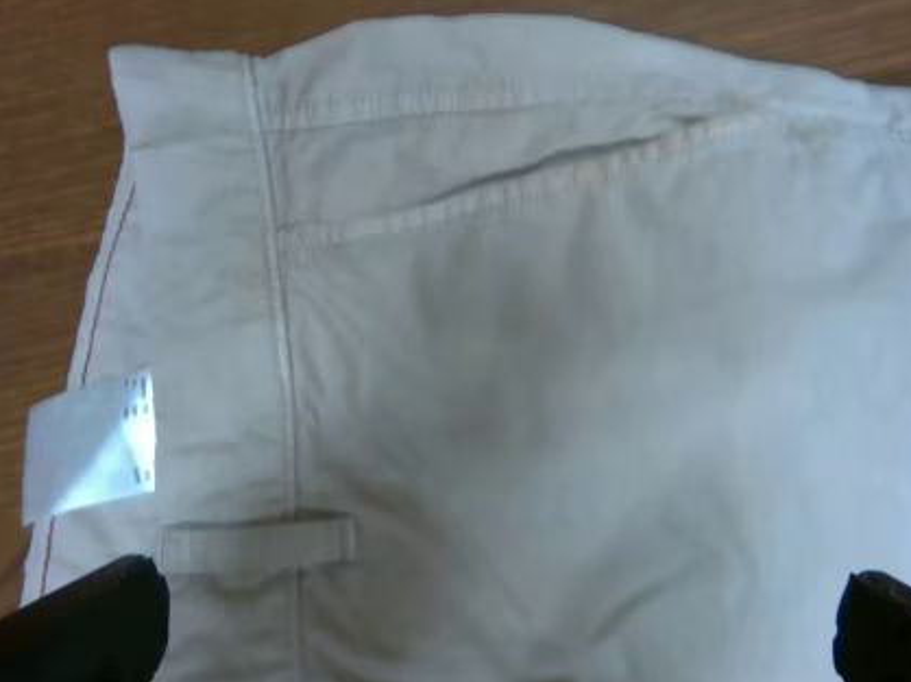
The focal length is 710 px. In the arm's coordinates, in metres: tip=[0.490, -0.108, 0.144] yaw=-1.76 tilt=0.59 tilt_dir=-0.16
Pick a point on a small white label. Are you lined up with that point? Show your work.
Small white label: pixel (90, 443)
Going straight down, the gripper lands at: (507, 519)
Offset right in the picture ~ -0.123 m
Offset up in the picture ~ 0.019 m
Picture right, in the arm's axes = (cos(yaw), sin(yaw)) = (cos(-1.76), sin(-1.76)) = (-0.188, -0.982)
Picture up, in the arm's axes = (-sin(yaw), cos(yaw)) = (0.982, -0.188)
Move = offset right * picture right + offset up * picture up = -0.123 * (-0.188, -0.982) + 0.019 * (0.982, -0.188) = (0.042, 0.117) m
Target = tip + move = (0.490, -0.108) + (0.042, 0.117) = (0.532, 0.009) m
Length of the move = sqrt(0.042**2 + 0.117**2) = 0.124 m
Lined up (within 0.02 m)? 0.124 >= 0.02, so no
